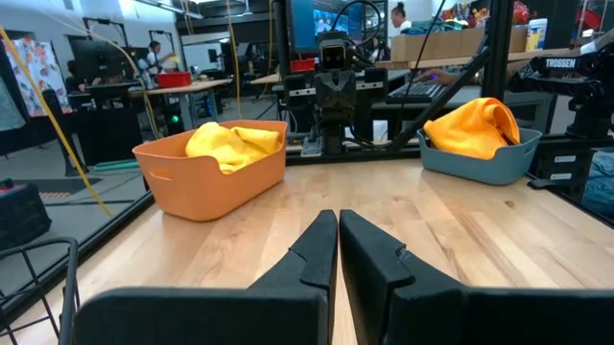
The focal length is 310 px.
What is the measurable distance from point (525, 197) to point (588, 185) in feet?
1.302

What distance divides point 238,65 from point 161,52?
1220 mm

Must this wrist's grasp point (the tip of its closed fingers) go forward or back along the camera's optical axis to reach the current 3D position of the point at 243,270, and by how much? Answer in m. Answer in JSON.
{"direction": "forward", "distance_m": 0.278}

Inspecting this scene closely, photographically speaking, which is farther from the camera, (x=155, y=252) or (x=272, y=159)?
(x=272, y=159)

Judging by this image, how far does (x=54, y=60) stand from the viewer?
443.5 cm

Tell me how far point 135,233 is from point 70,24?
5.580m

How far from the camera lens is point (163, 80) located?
443.2 centimetres

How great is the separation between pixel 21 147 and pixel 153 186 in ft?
20.525

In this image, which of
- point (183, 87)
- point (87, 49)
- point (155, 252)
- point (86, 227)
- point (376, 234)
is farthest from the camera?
point (183, 87)

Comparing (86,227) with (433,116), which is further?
(86,227)

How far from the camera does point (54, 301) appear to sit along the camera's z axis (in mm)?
361

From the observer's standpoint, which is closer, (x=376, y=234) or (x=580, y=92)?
(x=376, y=234)

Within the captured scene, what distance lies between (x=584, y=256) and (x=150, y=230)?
600 mm

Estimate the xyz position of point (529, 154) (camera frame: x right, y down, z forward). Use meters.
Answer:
(0.396, -0.038, 0.556)

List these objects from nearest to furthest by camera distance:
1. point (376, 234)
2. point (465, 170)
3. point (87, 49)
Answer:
1. point (376, 234)
2. point (465, 170)
3. point (87, 49)

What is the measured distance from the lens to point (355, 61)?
0.603m

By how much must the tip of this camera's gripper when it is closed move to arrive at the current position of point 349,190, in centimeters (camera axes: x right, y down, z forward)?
(6.7, 0.9, 48.9)

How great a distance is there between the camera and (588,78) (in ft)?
2.309

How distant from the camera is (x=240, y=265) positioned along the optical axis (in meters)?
0.399

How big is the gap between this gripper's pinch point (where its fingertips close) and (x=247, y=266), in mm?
315

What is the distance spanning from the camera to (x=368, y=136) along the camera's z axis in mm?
1214

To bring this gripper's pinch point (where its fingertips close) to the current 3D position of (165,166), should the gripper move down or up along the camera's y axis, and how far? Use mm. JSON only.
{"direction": "up", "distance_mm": 34}

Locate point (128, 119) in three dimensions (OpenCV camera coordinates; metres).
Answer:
(-2.455, -0.765, 4.173)

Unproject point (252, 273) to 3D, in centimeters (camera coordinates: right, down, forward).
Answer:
(-7.0, 12.0, 38.1)

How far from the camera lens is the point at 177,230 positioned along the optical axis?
50.1 centimetres

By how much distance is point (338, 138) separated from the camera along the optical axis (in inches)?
29.61

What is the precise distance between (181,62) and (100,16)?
1252 millimetres
